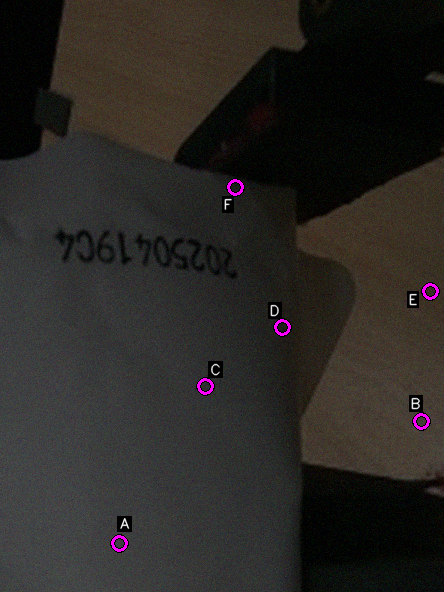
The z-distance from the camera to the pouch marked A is 0.05 m.
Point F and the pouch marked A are 0.04 m apart.
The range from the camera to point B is 0.19 m.
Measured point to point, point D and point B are 0.14 m apart.
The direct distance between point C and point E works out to 0.15 m.
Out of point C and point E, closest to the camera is point C.
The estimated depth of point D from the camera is 0.07 m.
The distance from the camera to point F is 0.07 m.
